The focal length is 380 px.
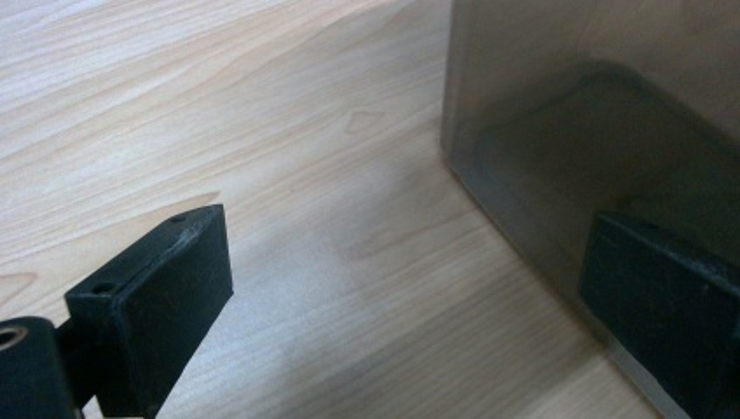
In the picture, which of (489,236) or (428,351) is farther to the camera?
(489,236)

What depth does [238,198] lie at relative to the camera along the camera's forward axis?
0.16 m

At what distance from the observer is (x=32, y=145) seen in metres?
0.17

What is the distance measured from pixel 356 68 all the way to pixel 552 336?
15.3cm

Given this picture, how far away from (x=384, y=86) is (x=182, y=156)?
10.2 cm

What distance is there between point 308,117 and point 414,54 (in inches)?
2.76

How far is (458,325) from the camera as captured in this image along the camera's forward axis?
13.4 centimetres

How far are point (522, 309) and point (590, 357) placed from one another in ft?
0.09

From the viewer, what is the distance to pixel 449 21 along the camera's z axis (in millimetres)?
218

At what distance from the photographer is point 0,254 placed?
147 millimetres

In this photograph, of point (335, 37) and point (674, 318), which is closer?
point (674, 318)

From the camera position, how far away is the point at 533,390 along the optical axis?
0.407 feet

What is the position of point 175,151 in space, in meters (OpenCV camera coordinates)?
(-0.089, -0.027, 0.172)

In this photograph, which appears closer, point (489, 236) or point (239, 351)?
point (239, 351)

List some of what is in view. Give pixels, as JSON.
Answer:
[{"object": "translucent container wall", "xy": [596, 105]}]

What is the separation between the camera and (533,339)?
0.13 m

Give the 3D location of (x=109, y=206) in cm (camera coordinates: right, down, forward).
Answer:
(-10.9, -0.1, 15.8)

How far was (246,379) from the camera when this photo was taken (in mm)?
125
